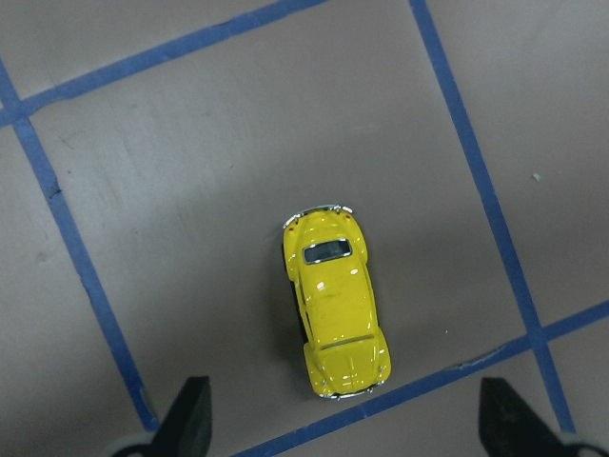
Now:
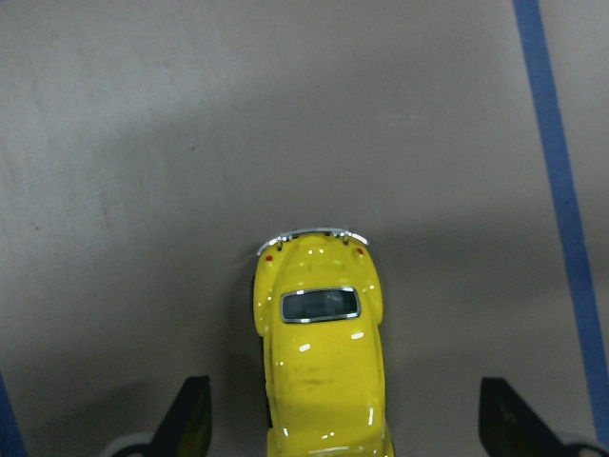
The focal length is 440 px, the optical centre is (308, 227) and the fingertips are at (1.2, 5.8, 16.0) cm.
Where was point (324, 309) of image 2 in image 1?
[329, 253]
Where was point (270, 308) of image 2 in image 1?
[296, 260]
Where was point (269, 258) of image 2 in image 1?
[291, 229]
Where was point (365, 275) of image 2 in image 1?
[353, 231]
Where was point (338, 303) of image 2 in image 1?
[337, 248]
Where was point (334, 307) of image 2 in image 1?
[335, 251]
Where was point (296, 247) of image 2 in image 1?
[307, 219]
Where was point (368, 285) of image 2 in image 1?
[356, 237]
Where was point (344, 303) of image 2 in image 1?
[342, 248]
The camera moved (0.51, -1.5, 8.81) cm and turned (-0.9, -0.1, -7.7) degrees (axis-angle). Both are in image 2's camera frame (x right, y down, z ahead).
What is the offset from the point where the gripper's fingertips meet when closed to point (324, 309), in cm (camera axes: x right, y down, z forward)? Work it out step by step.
In image 1: (329, 253)
Lens distortion: small
With the camera's turn undone = (329, 253) rotated by (0.9, 0.1, 7.7) degrees = (327, 249)
Parallax in y = 249 - 309 = -60 px
Pixels from centre = 249 - 227 = 22 px
Depth = (focal length * move down - pixels from centre * move ahead) / parallax = (440 * (-1.5) - 22 * 8.81) / (-60) = (-660 - 193.82) / (-60) = -853.82 / (-60) = 14.2 cm
Right of the camera = (x - centre x) * depth / focal length = (324 - 308) * 14.2 / 440 = 0.5 cm
Down from the camera = (y - centre y) * depth / focal length = (309 - 227) * 14.2 / 440 = 2.6 cm
From the fingertips = (right, down, depth) - fingertips = (0.5, 2.6, 14.2) - (1.2, 5.8, 16.0) = (-0.7, -3.2, -1.8) cm
Would the fingertips close on that exact spot? no
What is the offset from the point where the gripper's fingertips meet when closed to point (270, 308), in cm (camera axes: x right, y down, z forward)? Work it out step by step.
In image 1: (296, 260)
Lens distortion: small
With the camera's turn undone = (296, 260) rotated by (0.9, 0.1, 7.7) degrees = (293, 251)
Parallax in y = 251 - 308 = -57 px
Pixels from centre = 251 - 227 = 24 px
Depth = (focal length * move down - pixels from centre * move ahead) / parallax = (440 * (-1.5) - 24 * 8.81) / (-57) = (-660 - 211.44) / (-57) = -871.44 / (-57) = 15.3 cm
Right of the camera = (x - centre x) * depth / focal length = (270 - 308) * 15.3 / 440 = -1.3 cm
Down from the camera = (y - centre y) * depth / focal length = (308 - 227) * 15.3 / 440 = 2.8 cm
From the fingertips = (right, down, depth) - fingertips = (-1.3, 2.8, 15.3) - (1.2, 5.8, 16.0) = (-2.5, -3.0, -0.7) cm
Would the fingertips close on that exact spot? no
